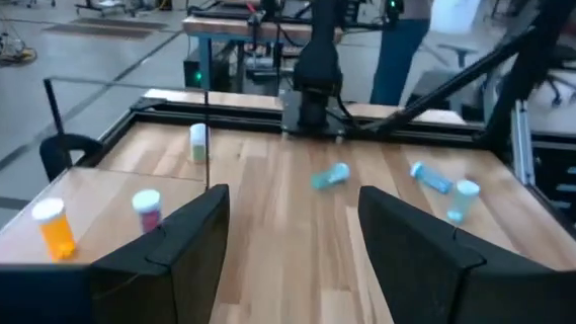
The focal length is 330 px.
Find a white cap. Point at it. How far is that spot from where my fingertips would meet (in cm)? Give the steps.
Where the fingertips would meet: pixel (300, 201), depth ≈ 11.0 cm
White cap: pixel (145, 201), depth ≈ 33.0 cm
Ahead = object depth - fingertip depth = 33.0 - 11.0 = 22.0 cm
Right of the fingertips ≈ -13.6 cm
Down from the fingertips ≈ 3.9 cm
Distance = sqrt(ahead^2 + right^2 + down^2) = sqrt(22.0^2 + (-13.6)^2 + 3.9^2) = 26.2 cm
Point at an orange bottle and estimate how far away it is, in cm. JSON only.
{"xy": [49, 211], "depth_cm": 30.8}
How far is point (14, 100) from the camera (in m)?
2.61
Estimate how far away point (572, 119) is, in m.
2.65
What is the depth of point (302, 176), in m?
0.55
